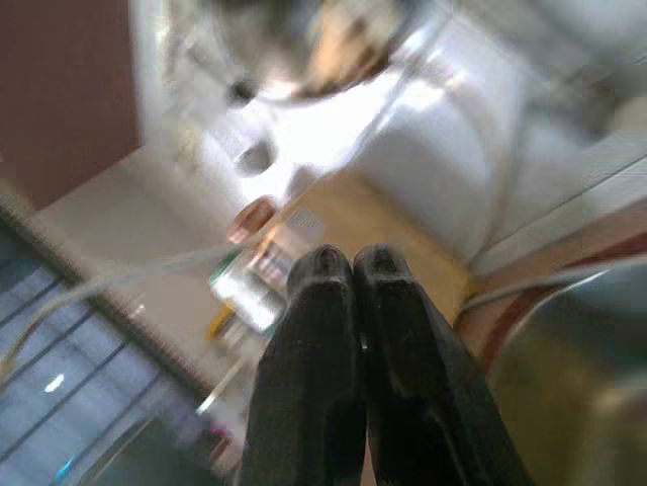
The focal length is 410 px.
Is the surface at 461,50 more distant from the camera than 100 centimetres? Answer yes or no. no
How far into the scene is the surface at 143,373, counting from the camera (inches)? 44.0 inches
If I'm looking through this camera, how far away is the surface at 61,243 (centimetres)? 106.7 centimetres
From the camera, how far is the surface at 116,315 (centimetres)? 106.2 centimetres
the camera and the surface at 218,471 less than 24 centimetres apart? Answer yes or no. no
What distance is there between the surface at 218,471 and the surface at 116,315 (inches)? 25.0 inches
